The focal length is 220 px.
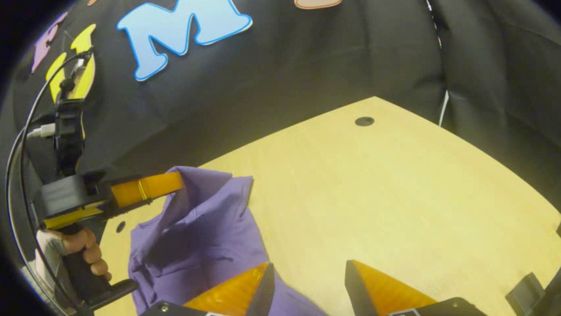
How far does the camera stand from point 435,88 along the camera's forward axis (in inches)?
23.19

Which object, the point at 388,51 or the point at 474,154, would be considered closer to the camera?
the point at 474,154

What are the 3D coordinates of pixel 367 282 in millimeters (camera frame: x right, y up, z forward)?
(49, -83, 96)

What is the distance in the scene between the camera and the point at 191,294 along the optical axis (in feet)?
0.860

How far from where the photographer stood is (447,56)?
0.477m

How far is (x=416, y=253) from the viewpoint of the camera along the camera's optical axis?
0.714 ft

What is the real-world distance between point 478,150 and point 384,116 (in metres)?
0.290

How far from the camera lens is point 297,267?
27.3 centimetres

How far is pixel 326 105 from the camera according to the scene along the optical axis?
66.4 cm

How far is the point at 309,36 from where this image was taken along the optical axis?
51.5 cm

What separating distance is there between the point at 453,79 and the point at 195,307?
34.24 inches

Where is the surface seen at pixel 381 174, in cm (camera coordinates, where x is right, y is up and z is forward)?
(19.1, -3.4, 36.9)

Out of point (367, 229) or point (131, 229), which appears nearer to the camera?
point (367, 229)

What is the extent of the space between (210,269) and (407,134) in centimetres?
53.0

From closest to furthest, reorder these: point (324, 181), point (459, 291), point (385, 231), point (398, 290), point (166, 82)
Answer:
point (398, 290)
point (459, 291)
point (385, 231)
point (324, 181)
point (166, 82)

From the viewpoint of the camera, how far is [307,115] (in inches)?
26.37

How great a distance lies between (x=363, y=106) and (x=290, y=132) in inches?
10.05

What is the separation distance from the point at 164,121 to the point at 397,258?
0.680 meters

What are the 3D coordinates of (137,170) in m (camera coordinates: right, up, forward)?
(-0.511, -0.035, 0.628)

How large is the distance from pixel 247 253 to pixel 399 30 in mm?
818

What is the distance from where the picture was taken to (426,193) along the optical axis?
28.9cm

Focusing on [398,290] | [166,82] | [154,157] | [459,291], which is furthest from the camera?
[154,157]

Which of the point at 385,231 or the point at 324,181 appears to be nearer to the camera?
the point at 385,231
